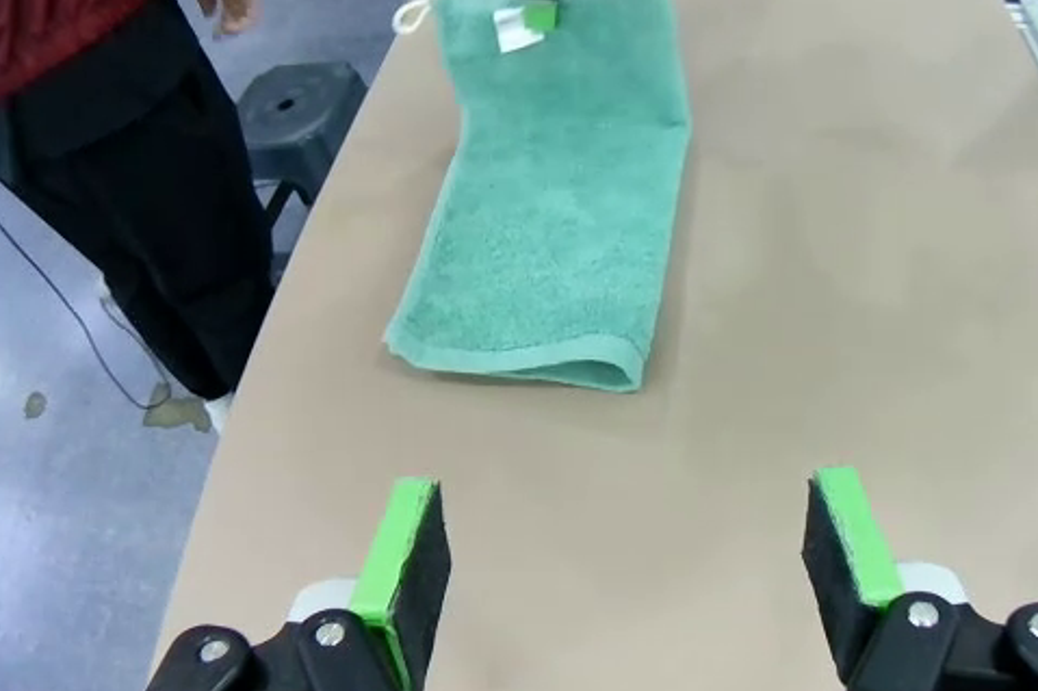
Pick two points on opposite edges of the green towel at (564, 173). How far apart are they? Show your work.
Actual size ≈ 17.2 cm
Edge pixels: (453, 157), (679, 190)
Apparent size = √((679 − 453)² + (190 − 157)²) = 228 px
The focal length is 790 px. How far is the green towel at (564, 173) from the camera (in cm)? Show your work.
Distance from the camera = focal length × actual size ÷ apparent size = 790 × 17.2 ÷ 228 = 59.6 cm
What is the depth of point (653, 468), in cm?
42.5
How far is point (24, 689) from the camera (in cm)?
110.8
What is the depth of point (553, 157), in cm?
57.2
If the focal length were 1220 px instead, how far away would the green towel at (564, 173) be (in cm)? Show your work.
Distance from the camera = focal length × actual size ÷ apparent size = 1220 × 17.2 ÷ 228 = 92.0 cm
